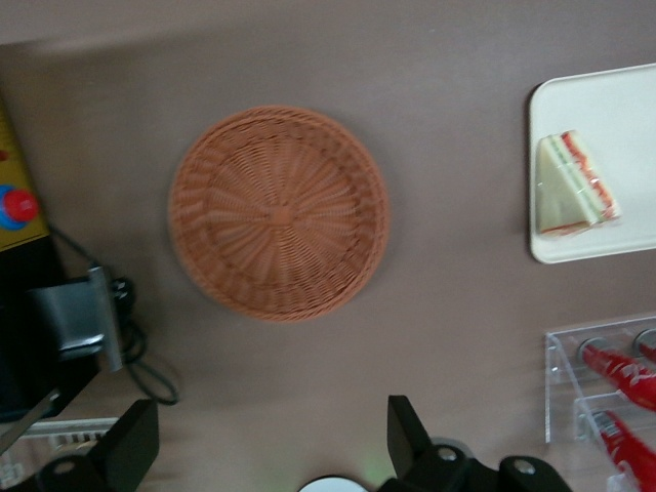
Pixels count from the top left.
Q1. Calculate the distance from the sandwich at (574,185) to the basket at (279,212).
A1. Around 410 millimeters, point to point.

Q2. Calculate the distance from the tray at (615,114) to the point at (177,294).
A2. Around 688 millimeters, point to point.

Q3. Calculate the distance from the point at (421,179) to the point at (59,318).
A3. Around 553 millimeters, point to point.

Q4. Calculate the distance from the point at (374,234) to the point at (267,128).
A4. Around 199 millimeters, point to point.

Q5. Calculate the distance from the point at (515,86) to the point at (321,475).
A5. Around 708 millimeters, point to point.

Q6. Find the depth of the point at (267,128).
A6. Roughly 514 millimeters.

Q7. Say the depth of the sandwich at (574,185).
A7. It's 541 millimeters away.

